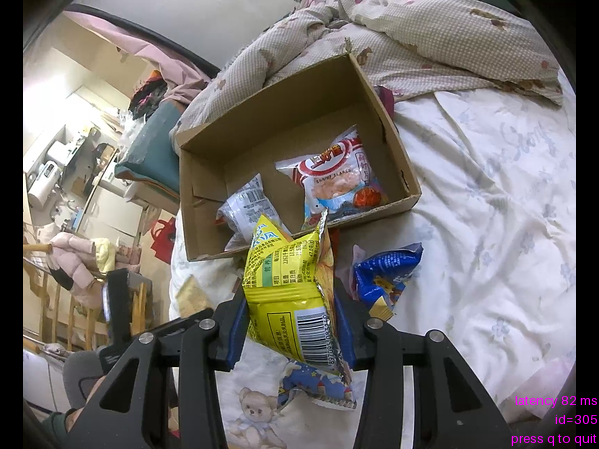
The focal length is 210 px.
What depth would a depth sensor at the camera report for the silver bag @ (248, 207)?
approx. 0.29 m

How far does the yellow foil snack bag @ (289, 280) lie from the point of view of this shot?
approx. 0.10 m

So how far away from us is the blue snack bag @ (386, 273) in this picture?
approx. 0.17 m

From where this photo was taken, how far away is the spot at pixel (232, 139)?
approx. 0.31 m

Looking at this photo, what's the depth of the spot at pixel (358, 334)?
approx. 0.07 m

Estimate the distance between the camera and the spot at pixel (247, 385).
approx. 0.24 m

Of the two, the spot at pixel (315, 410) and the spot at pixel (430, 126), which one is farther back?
the spot at pixel (430, 126)

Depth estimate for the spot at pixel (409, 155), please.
approx. 0.24 m

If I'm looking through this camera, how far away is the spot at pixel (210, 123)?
approx. 0.26 m

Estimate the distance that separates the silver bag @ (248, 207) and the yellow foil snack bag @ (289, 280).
approx. 0.20 m

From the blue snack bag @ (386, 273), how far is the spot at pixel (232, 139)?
approx. 0.29 m

